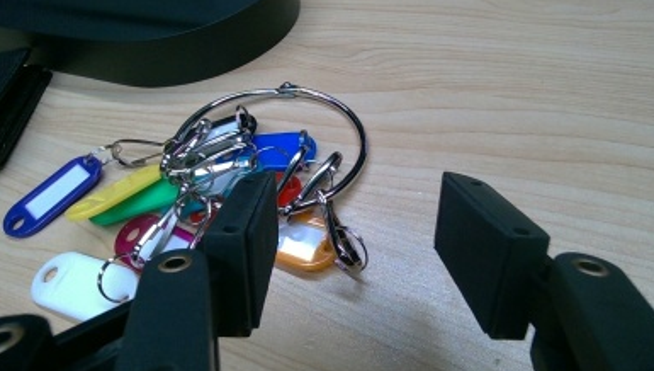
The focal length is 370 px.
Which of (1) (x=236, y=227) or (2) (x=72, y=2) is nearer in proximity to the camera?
(1) (x=236, y=227)

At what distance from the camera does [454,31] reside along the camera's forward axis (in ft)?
0.721

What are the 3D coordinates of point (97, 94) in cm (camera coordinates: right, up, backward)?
(-13.7, 5.4, -21.9)

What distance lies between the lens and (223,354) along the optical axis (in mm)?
121

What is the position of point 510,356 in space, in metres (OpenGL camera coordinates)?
(0.056, -0.052, -0.112)

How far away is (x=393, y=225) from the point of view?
0.144m

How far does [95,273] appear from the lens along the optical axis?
140 mm

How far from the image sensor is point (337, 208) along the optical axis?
151 mm

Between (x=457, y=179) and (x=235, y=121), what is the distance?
12.1 centimetres

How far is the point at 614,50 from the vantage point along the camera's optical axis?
0.194 metres

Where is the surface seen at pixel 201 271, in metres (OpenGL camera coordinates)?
(-0.023, -0.015, -0.066)

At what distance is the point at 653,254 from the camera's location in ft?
0.414

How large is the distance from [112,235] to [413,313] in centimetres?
12.5

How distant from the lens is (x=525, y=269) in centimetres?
7.1

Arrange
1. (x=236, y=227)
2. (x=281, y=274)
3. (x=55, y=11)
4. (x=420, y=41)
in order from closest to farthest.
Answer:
1. (x=236, y=227)
2. (x=281, y=274)
3. (x=420, y=41)
4. (x=55, y=11)

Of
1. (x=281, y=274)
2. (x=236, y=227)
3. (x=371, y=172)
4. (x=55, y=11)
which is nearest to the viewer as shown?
(x=236, y=227)

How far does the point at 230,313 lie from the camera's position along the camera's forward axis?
0.075 meters

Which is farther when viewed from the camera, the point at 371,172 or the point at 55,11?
the point at 55,11

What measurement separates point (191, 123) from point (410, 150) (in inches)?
4.13

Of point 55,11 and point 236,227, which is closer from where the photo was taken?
point 236,227

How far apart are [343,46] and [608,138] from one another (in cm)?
14.3

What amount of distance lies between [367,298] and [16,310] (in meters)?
0.132

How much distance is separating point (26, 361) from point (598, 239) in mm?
161
